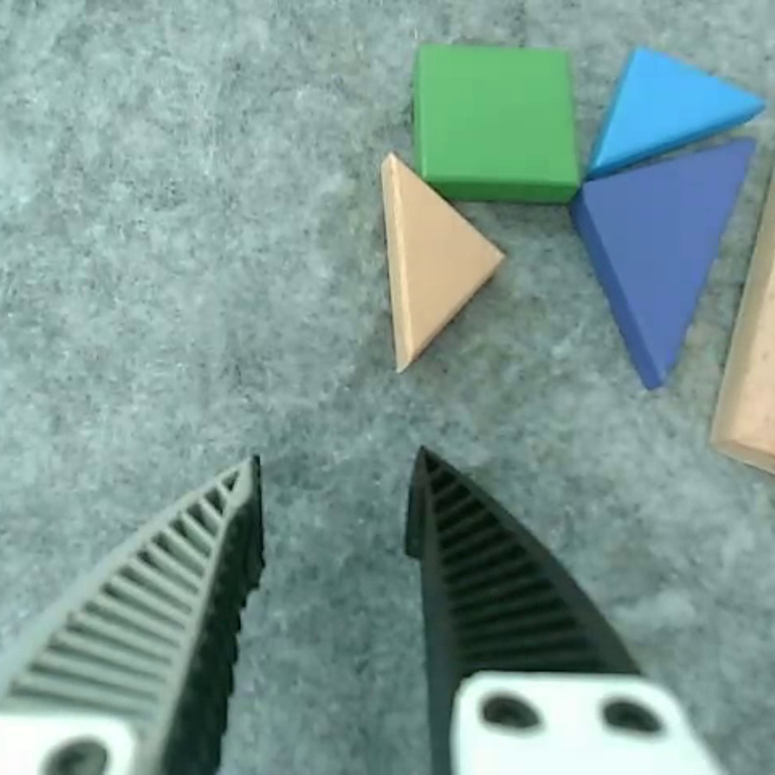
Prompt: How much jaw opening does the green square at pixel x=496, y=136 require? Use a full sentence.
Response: The breadth of the green square at pixel x=496, y=136 is about 3.5 cm.

